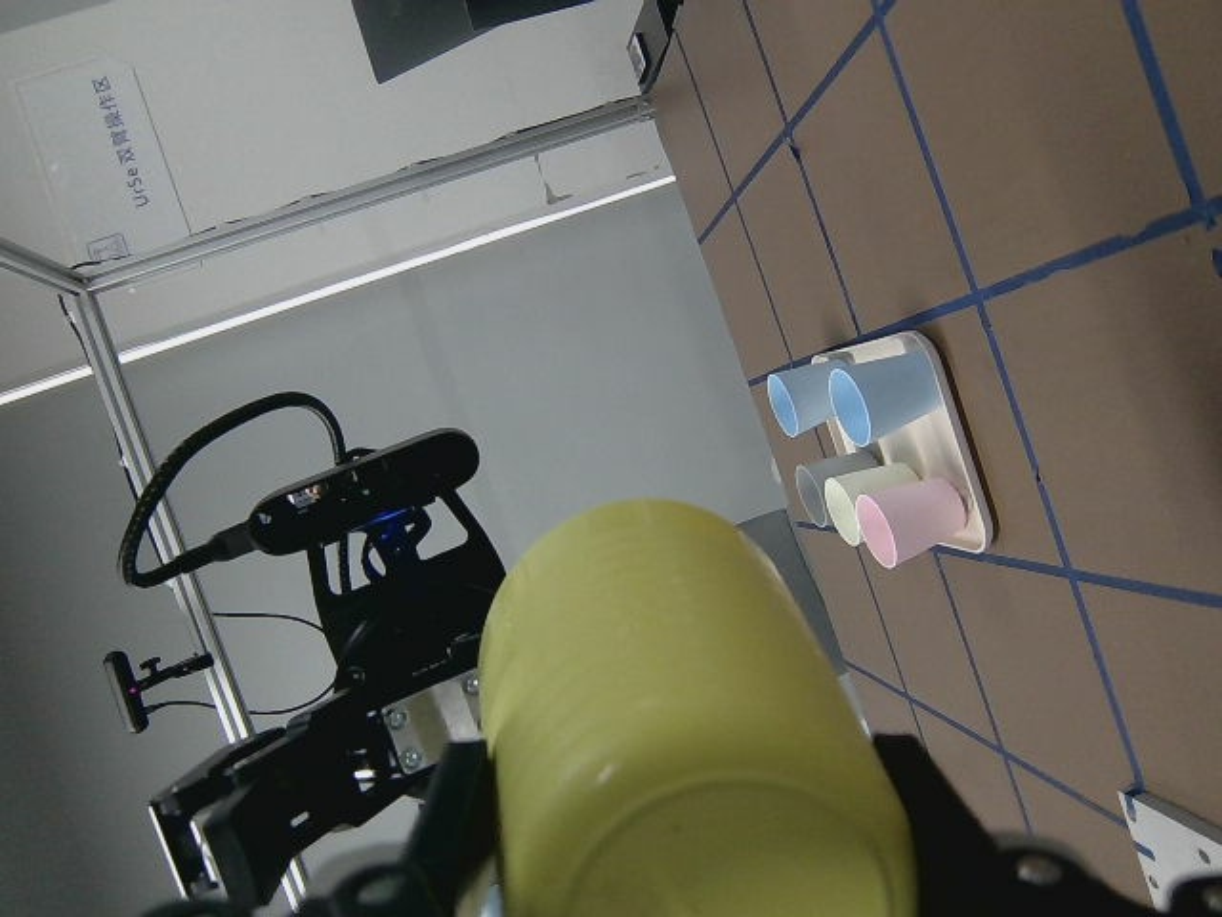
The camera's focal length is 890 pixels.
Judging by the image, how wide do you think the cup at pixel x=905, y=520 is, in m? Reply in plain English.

A grasp on the cup at pixel x=905, y=520 requires a jaw opening of about 0.06 meters.

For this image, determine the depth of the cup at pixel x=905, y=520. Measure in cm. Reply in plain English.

Measured from the camera, the cup at pixel x=905, y=520 is 85 centimeters away.

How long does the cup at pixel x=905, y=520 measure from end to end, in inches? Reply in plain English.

A ruler laid along the cup at pixel x=905, y=520 would read about 4 inches.

